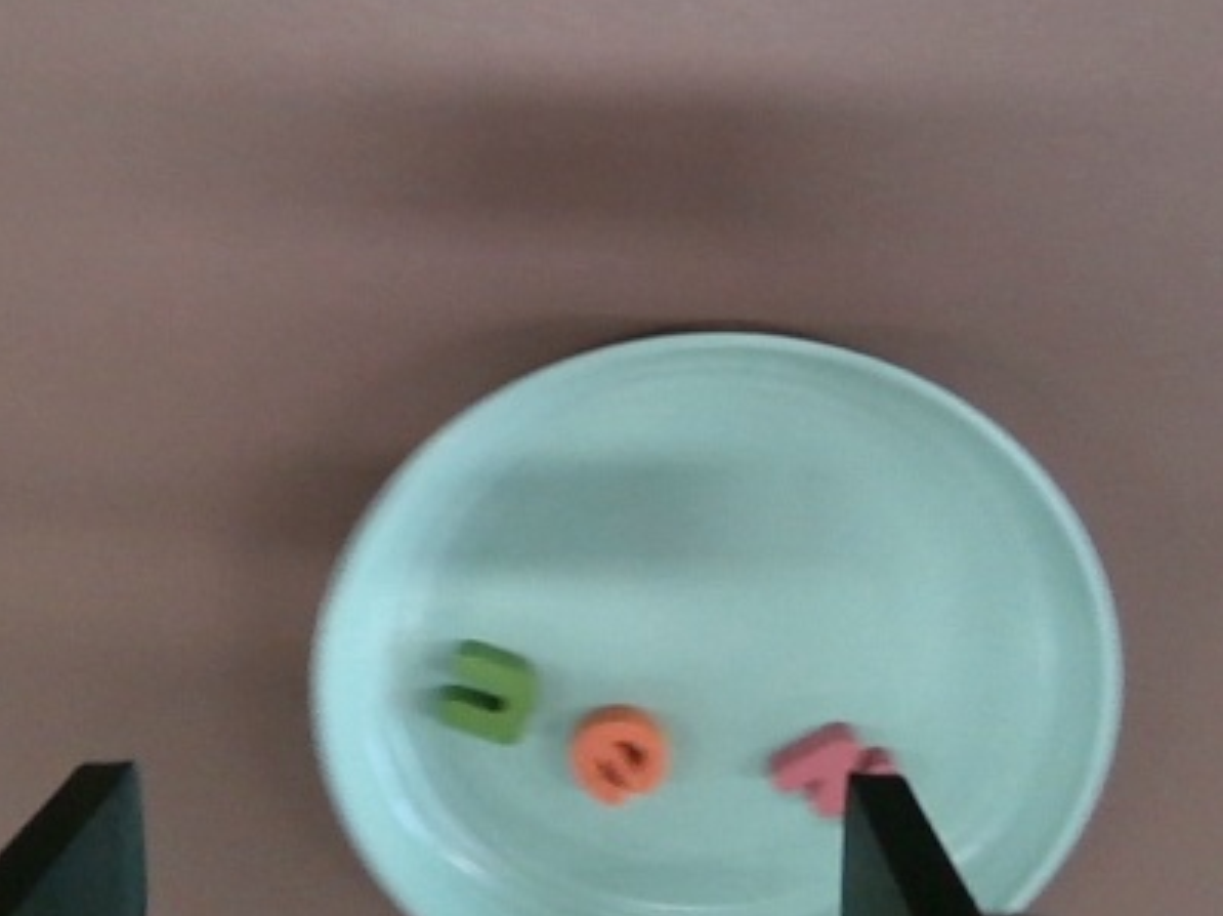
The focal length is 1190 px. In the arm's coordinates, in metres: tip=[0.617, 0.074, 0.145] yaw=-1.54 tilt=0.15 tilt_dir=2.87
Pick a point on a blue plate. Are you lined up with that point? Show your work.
Blue plate: at (754, 539)
Where the gripper would land: (557, 458)
Offset right in the picture ≈ 0.049 m
Offset up in the picture ≈ -0.024 m
Picture right, in the arm's axes = (cos(yaw), sin(yaw)) = (cos(-1.54), sin(-1.54)) = (0.031, -1.000)
Picture up, in the arm's axes = (-sin(yaw), cos(yaw)) = (1.000, 0.031)
Move = offset right × picture right + offset up × picture up = 0.049 × (0.031, -1.000) + (-0.024) × (1.000, 0.031) = (-0.022, -0.050) m
Goal = tip + move = (0.617, 0.074) + (-0.022, -0.050) = (0.595, 0.024) m
Distance to move = √((-0.022)² + (-0.050)²) = 0.055 m
Lined up (within 0.02 m)? 0.055 ≥ 0.02, so no
